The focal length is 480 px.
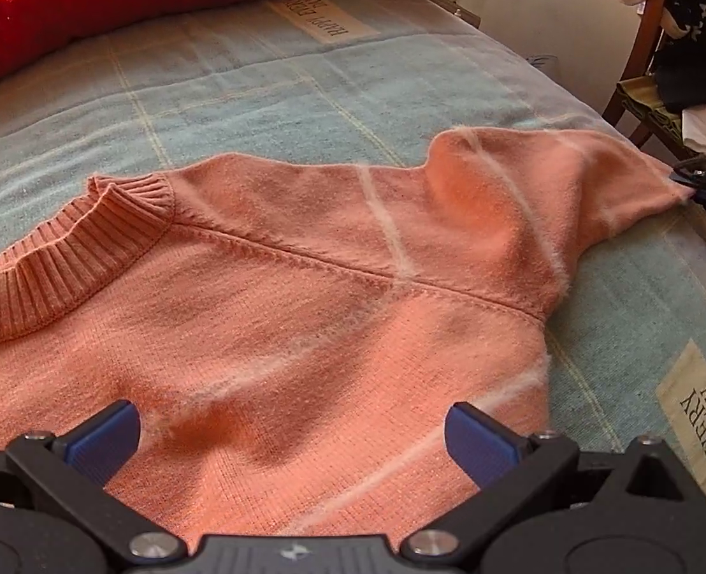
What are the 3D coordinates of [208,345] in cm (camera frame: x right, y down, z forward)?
(-7.2, 2.9, 22.8)

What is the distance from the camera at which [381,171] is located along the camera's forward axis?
1.094 feet

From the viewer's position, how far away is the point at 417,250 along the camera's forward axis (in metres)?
0.282

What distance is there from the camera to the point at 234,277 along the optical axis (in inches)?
10.12

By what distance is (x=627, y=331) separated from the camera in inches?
11.41

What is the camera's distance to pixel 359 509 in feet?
0.497

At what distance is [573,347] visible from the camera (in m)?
0.275

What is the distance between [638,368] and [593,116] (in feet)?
1.153

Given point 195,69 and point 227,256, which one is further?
point 195,69

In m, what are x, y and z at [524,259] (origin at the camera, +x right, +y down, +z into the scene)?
(0.103, -0.016, 0.271)

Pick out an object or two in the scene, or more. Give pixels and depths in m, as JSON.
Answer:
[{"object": "salmon-pink knit sweater", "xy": [273, 309], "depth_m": 0.243}, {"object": "wooden chair", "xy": [644, 41], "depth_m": 0.777}, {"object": "pale blue checked cover", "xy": [235, 73], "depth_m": 0.402}]

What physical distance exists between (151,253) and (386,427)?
0.167 metres

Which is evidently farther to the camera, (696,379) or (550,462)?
(696,379)

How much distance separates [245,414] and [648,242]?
13.77 inches

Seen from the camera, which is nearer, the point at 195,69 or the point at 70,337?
the point at 70,337

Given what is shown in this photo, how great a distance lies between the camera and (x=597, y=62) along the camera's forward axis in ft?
4.116

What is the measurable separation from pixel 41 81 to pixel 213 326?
0.359 m

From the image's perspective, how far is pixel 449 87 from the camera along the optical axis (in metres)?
0.432
